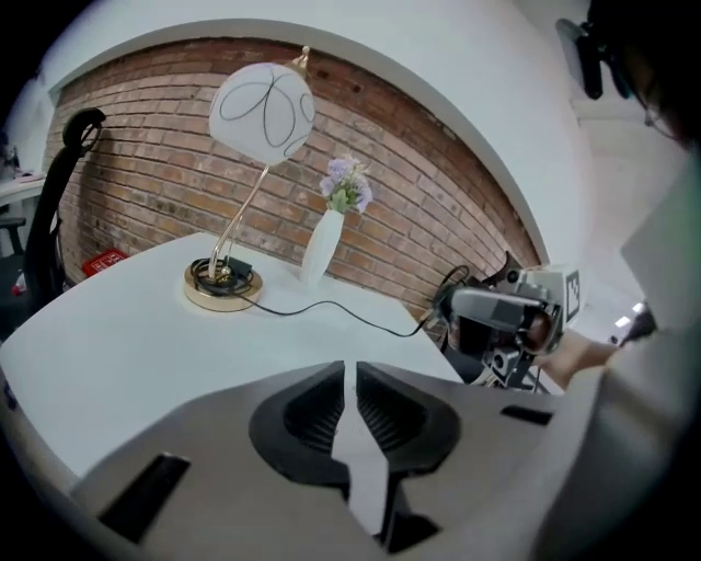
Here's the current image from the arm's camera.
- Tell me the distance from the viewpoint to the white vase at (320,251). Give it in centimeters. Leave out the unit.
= 42.5
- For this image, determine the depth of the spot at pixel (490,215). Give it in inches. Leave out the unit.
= 25.1
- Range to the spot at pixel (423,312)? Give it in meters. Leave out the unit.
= 0.790
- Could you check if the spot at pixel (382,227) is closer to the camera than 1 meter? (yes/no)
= yes
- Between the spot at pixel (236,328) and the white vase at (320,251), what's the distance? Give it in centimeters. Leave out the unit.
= 27.0
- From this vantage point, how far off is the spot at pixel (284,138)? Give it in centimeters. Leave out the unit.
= 14.6
